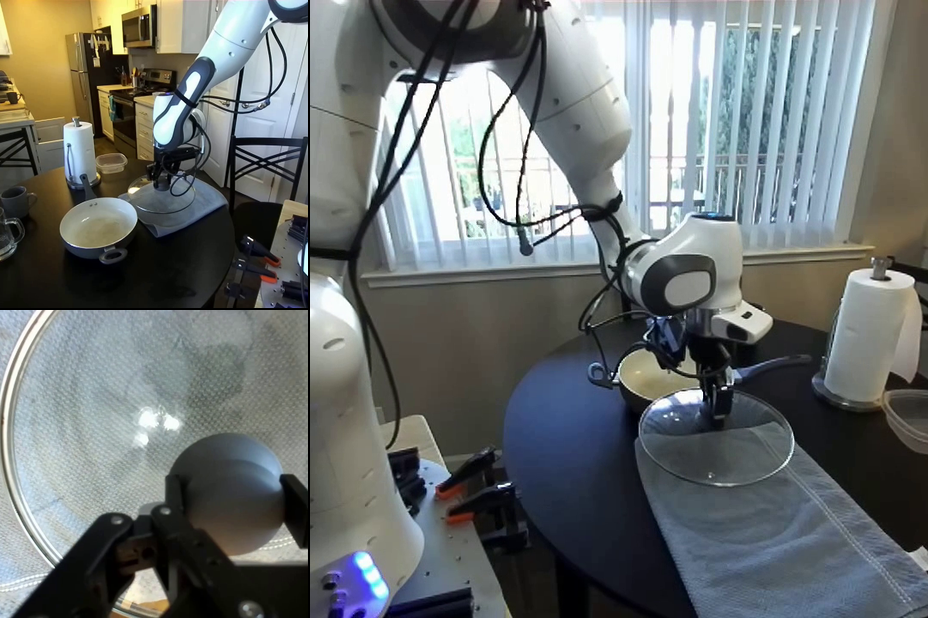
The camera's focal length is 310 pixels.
depth to the round grey knob located at 231,471 = 5.6 inches
depth to the spot at 2,543 = 13.7 inches
depth to the spot at 185,352 = 10.0 inches
